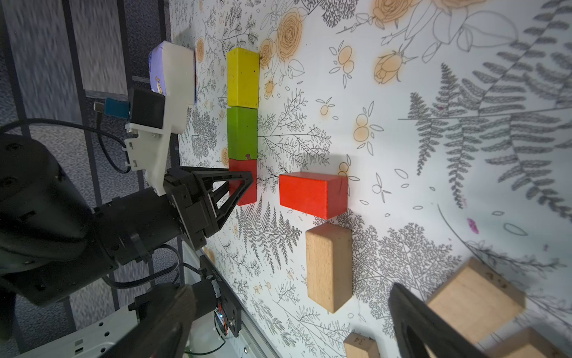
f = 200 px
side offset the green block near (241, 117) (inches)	2.4 left
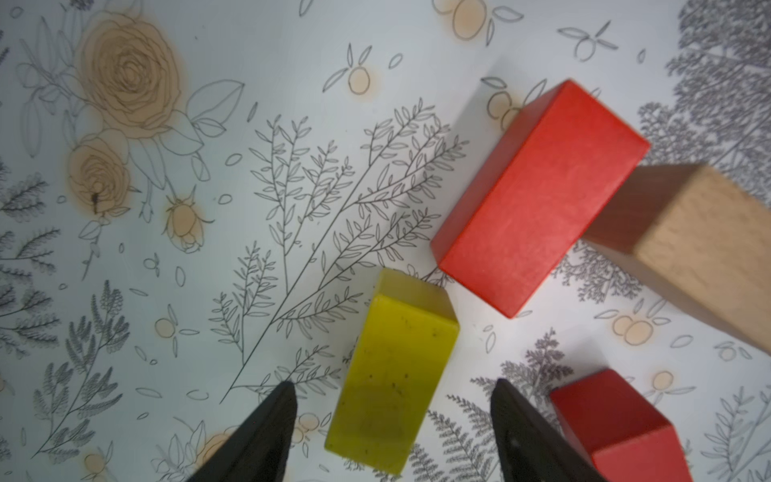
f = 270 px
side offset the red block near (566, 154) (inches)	1.9 right
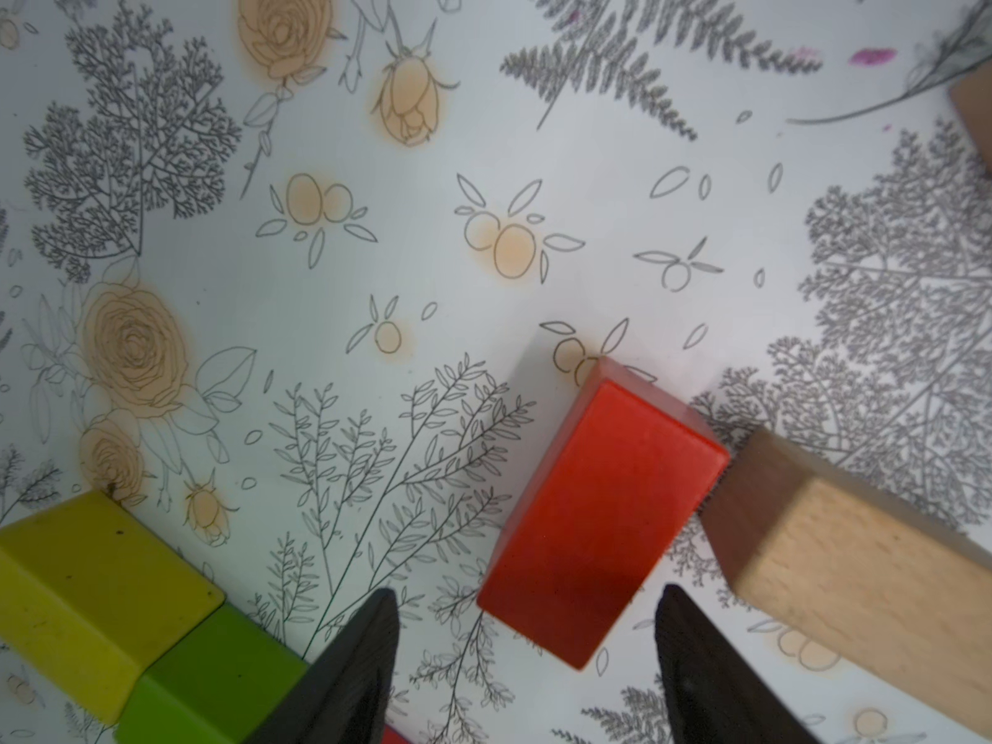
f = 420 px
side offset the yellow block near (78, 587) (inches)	5.2 left
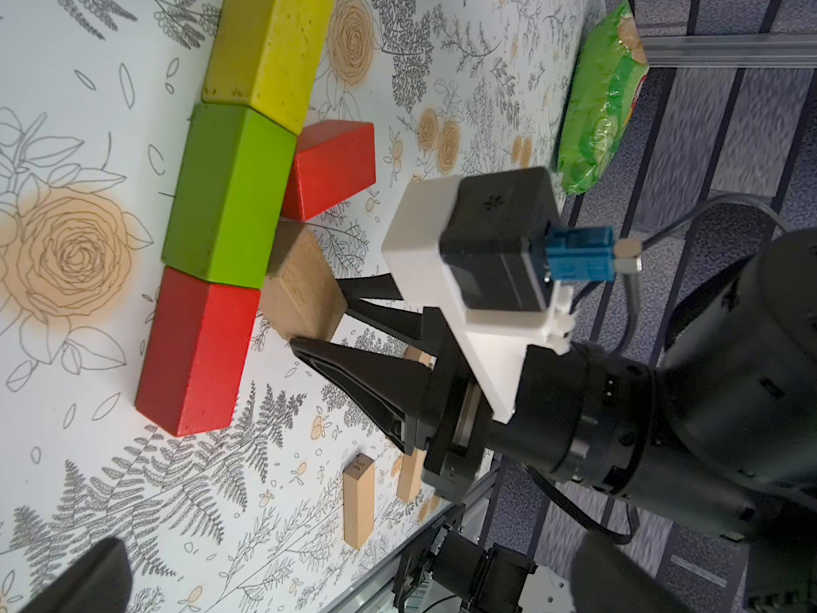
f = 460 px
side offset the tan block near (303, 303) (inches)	0.7 left
